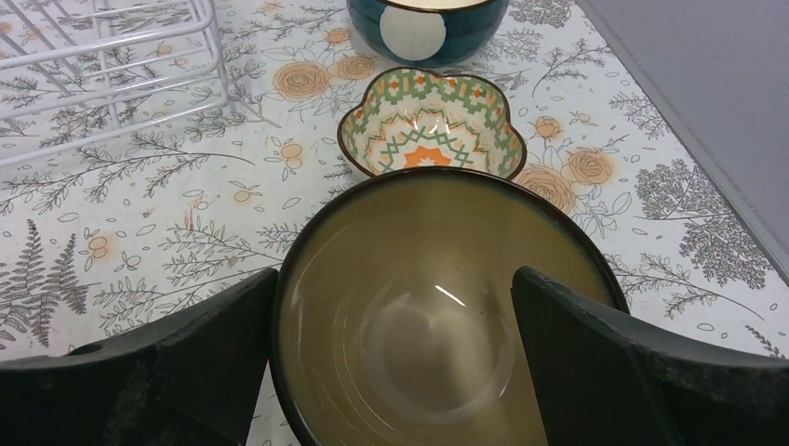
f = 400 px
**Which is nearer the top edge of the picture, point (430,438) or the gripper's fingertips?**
The gripper's fingertips.

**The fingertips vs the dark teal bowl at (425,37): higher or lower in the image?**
Lower.

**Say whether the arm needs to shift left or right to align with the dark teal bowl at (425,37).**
Right.

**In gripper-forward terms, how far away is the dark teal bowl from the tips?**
6.4in.

